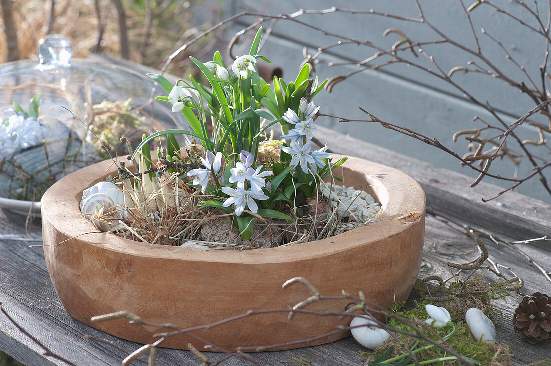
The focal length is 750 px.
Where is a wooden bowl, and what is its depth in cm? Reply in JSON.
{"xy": [232, 272], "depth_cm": 64.4}
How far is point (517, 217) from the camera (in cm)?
93.4
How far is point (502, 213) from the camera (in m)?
0.945
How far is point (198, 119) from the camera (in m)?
0.763
